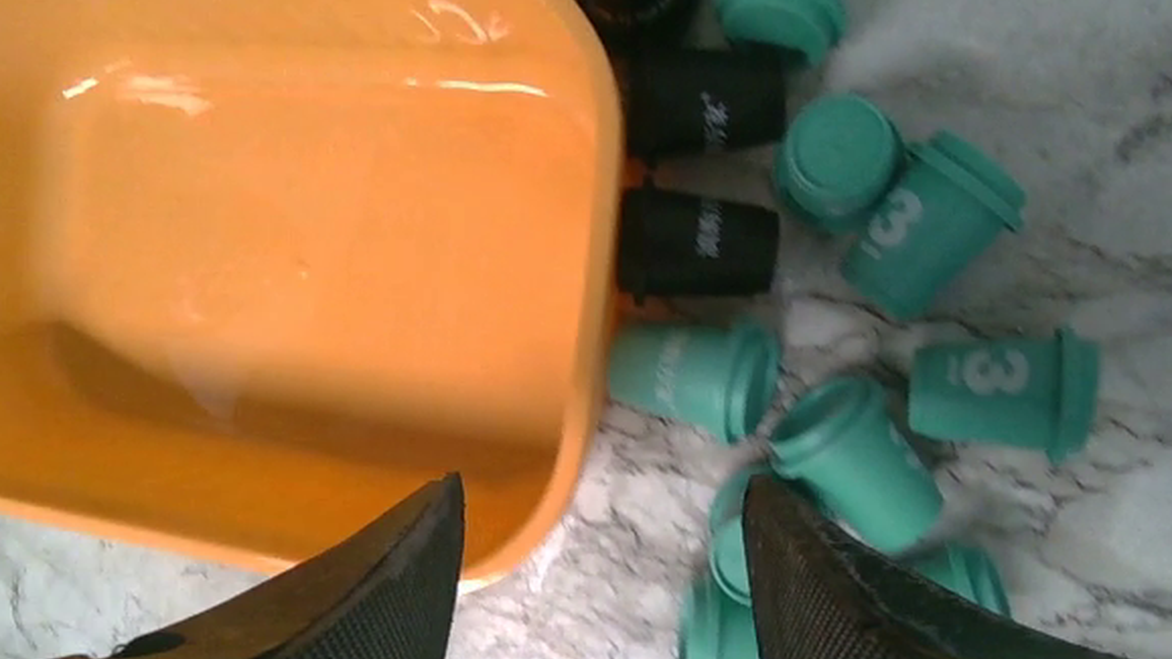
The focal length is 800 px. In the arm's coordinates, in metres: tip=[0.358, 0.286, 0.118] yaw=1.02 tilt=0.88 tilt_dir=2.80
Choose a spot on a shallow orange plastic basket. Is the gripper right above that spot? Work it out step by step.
Shallow orange plastic basket: at (293, 179)
Going straight down, the gripper lands at: (678, 455)
Error right in the picture ≈ -0.133 m
Error up in the picture ≈ 0.093 m
Picture right, in the arm's axes = (cos(yaw), sin(yaw)) = (cos(1.02), sin(1.02)) = (0.523, 0.852)
Picture up, in the arm's axes = (-sin(yaw), cos(yaw)) = (-0.852, 0.523)
Move = error right · picture right + error up · picture up = -0.133 · (0.523, 0.852) + 0.093 · (-0.852, 0.523) = (-0.149, -0.065) m
Goal = tip + move = (0.358, 0.286) + (-0.149, -0.065) = (0.209, 0.221) m
Length of the move = √((-0.149)² + (-0.065)²) = 0.163 m
Lined up (within 0.02 m)? 0.163 ≥ 0.02, so no
